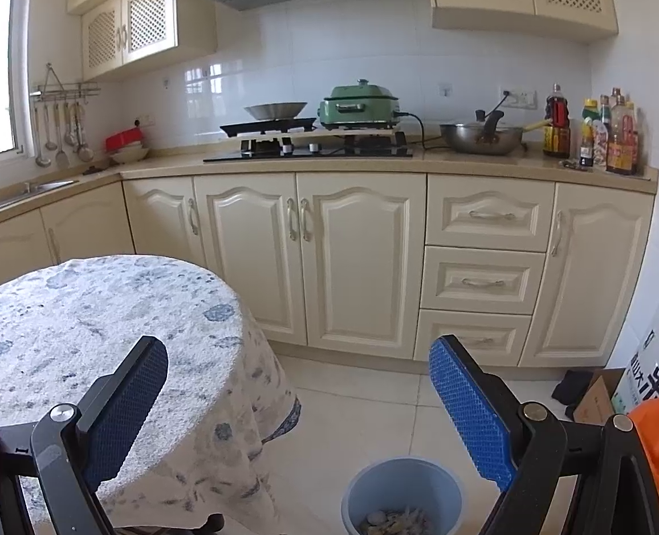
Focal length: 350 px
1. What's the distance from my viewpoint to the point at (249, 378)?
approx. 38 cm
2. camera to the point at (112, 159) distance pls
approx. 168 cm
3. How far off is the point at (297, 47) from whoever took this picture?
approx. 138 cm
